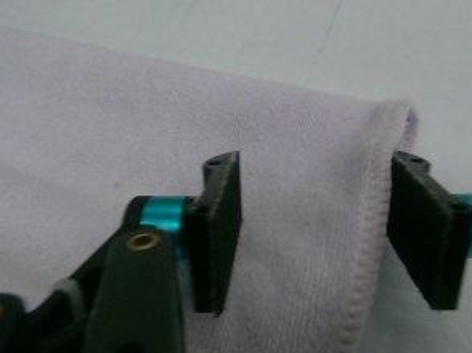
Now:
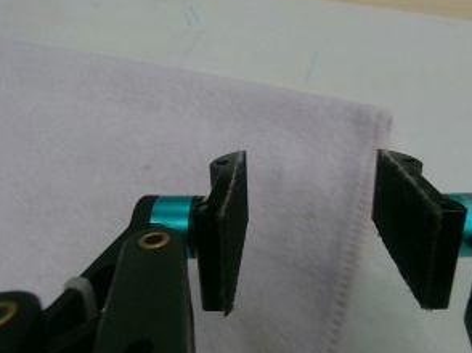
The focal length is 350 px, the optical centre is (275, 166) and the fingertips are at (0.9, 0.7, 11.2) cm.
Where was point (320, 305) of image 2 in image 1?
[329, 306]
